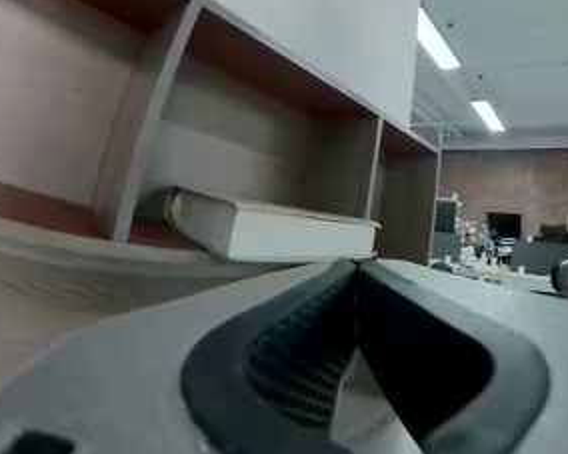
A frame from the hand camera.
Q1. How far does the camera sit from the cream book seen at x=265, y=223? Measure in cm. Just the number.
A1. 28.2

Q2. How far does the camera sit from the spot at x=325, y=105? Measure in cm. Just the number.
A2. 42.4

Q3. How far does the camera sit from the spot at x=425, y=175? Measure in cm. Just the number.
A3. 61.1

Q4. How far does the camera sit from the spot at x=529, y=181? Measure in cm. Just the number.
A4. 383.6

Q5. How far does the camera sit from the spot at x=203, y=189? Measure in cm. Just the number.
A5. 40.5

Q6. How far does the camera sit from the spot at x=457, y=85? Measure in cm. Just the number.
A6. 299.2

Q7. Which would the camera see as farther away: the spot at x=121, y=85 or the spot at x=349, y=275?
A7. spot at x=121, y=85

